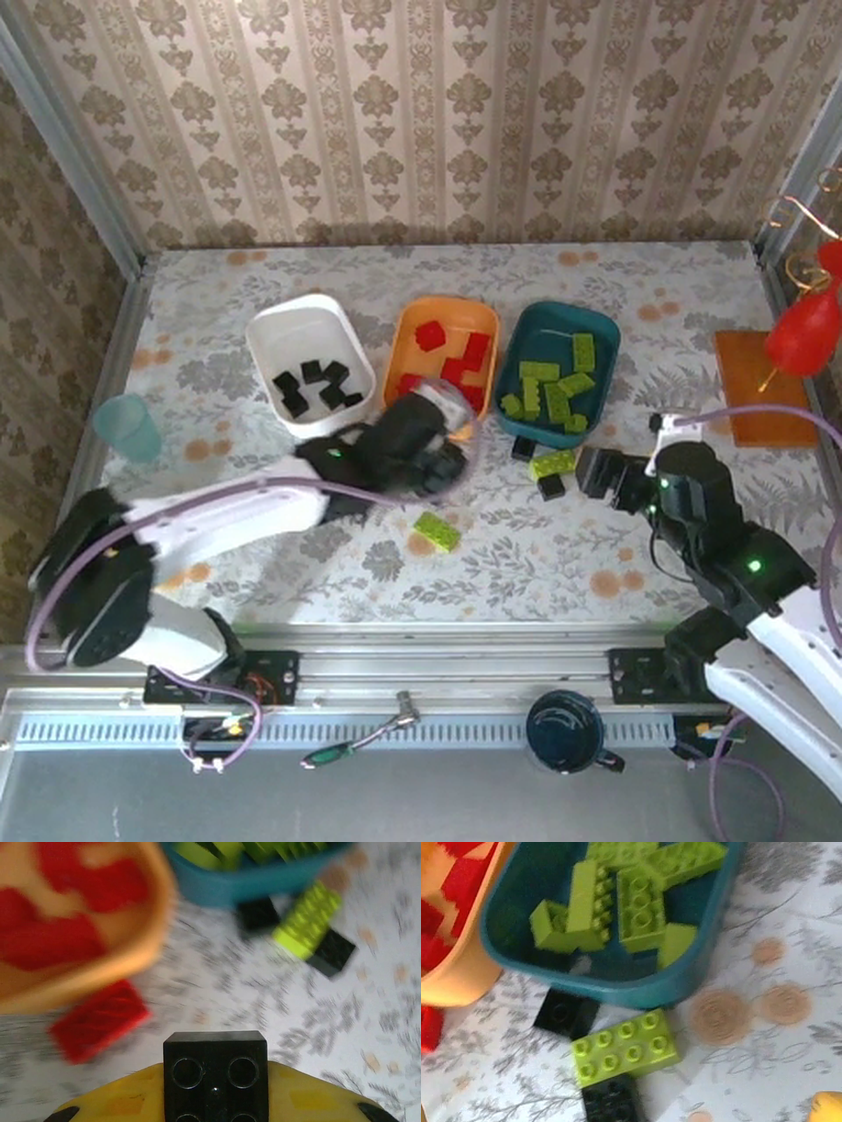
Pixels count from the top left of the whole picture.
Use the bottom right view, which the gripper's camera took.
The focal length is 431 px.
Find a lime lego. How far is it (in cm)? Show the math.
Location: (626, 1045)
Opposite edges: (574, 1069), (671, 1034)
Apparent span = √((671 - 574)² + (1069 - 1034)²) = 103 px
Actual span ≈ 6.6 cm
Distance from the camera = focal length × actual span / apparent span = 431 × 6.6 / 103 = 27.6 cm
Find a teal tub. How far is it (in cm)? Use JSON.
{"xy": [620, 987], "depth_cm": 23.5}
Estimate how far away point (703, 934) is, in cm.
23.2
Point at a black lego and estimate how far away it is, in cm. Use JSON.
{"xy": [611, 1108], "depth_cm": 25.2}
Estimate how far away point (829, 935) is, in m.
0.277
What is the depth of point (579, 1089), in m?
0.285
